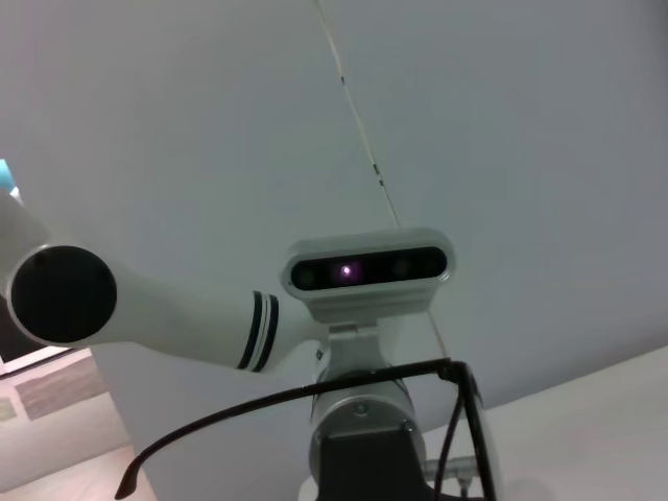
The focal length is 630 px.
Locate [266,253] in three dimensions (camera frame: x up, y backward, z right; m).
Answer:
(-0.001, -0.721, -0.085)

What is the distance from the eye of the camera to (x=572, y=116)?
0.72 meters

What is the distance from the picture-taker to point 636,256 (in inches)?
29.48

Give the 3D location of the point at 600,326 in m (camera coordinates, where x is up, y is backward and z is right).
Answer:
(-0.088, -0.760, 0.309)

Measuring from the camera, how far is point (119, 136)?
689 millimetres

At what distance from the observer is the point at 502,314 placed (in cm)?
75.0

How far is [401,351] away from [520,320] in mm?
146

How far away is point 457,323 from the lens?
748 millimetres

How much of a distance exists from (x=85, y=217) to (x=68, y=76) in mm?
150

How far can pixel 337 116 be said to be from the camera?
701 mm

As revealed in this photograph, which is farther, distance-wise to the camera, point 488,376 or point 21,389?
point 21,389

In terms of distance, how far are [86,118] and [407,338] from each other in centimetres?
43.4

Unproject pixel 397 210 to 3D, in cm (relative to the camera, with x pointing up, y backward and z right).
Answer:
(4.8, -72.3, 6.4)

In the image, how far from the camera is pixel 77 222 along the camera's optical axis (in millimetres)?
700

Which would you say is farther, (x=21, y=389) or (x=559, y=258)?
(x=21, y=389)

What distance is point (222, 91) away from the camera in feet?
2.26

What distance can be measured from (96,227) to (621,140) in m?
0.60

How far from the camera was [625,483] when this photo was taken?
547 millimetres

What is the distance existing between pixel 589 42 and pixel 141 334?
58.3 cm

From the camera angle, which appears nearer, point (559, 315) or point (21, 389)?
point (559, 315)

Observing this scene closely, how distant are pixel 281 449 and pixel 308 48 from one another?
46.4cm
